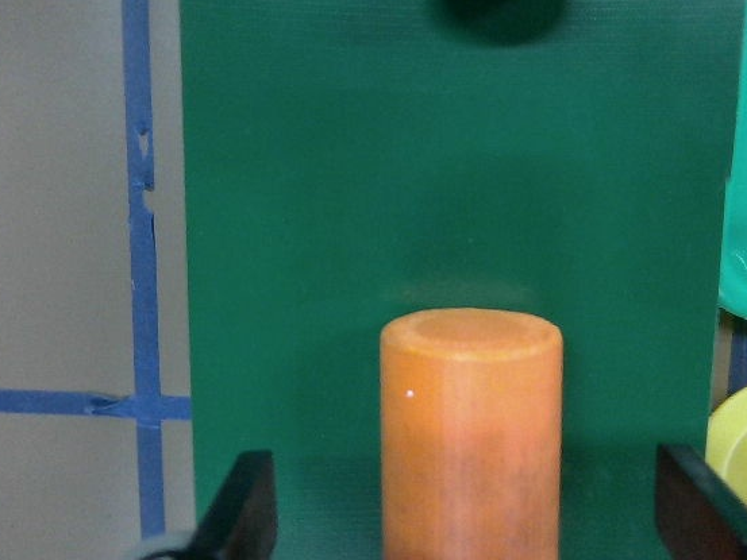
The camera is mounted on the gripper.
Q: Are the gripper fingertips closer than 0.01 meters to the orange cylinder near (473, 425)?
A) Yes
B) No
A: B
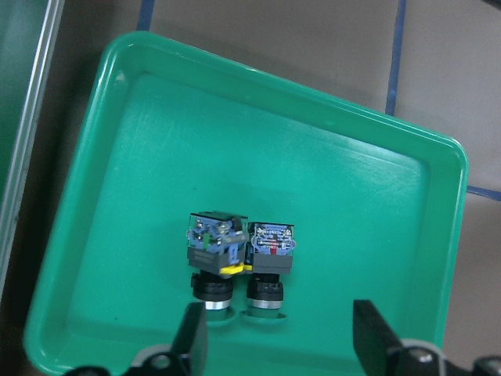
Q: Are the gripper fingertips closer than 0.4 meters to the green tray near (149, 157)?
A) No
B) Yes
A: B
